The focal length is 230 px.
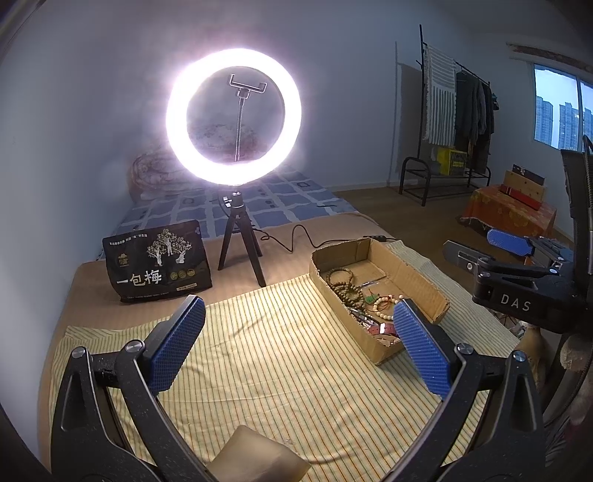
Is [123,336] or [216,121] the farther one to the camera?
[216,121]

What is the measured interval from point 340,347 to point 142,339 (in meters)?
0.360

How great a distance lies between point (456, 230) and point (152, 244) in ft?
5.724

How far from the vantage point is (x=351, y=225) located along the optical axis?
72.3 centimetres

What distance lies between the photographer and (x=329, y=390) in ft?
0.885

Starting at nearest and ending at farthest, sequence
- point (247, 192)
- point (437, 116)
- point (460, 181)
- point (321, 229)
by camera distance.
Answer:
point (321, 229) → point (247, 192) → point (437, 116) → point (460, 181)

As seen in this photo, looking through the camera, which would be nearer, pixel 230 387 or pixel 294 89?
pixel 230 387

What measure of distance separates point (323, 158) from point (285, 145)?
151.3 centimetres

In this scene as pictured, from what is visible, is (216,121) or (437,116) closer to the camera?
(216,121)

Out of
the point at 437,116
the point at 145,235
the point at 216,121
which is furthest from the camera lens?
the point at 437,116

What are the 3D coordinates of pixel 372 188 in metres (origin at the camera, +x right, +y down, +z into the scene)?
(0.744, -0.458, 2.151)

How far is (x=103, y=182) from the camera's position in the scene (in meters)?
0.682

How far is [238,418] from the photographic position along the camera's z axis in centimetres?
22.7

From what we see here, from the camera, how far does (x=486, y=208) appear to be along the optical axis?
1215 millimetres

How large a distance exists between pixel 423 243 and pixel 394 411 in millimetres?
1203

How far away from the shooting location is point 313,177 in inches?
74.83

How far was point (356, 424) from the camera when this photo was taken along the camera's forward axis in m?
0.218

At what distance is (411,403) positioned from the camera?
0.762ft

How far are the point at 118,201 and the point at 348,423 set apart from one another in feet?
3.816

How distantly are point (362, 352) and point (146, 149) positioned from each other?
123.0 cm

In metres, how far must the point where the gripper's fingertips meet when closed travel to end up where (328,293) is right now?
0.275

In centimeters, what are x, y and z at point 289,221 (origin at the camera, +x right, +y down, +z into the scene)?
(-2.7, -4.2, 77.3)

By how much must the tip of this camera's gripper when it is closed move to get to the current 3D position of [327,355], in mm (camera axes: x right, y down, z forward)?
(49, 157, 195)

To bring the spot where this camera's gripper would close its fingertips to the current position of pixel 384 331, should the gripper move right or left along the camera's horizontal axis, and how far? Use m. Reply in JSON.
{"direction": "right", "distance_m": 0.127}

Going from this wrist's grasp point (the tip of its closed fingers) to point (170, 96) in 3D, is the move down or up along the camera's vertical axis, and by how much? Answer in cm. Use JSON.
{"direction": "up", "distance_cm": 25.4}

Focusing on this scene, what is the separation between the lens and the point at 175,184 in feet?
3.450

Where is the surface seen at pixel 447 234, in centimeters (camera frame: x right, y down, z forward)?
(103.9, -0.2, 133.1)
